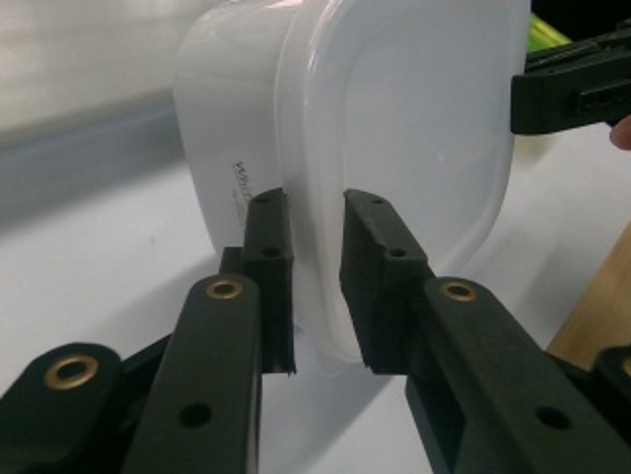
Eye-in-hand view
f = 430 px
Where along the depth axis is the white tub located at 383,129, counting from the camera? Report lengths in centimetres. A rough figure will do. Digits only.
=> 14
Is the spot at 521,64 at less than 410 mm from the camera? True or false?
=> True.
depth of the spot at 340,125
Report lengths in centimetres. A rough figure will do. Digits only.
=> 11
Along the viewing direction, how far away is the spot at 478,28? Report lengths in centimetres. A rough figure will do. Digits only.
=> 15
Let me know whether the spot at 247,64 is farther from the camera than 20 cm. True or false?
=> False.
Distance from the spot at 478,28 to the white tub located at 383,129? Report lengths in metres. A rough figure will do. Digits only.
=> 0.05
